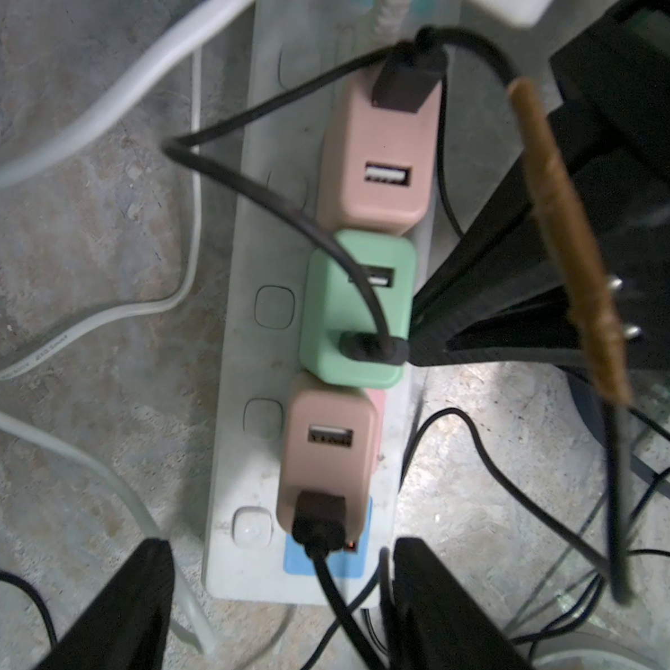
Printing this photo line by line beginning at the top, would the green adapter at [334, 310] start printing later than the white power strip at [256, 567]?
No.
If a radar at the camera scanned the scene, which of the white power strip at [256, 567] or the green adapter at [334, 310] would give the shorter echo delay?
The green adapter.
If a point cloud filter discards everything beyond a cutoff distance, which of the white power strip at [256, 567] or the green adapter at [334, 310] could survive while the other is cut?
The green adapter.
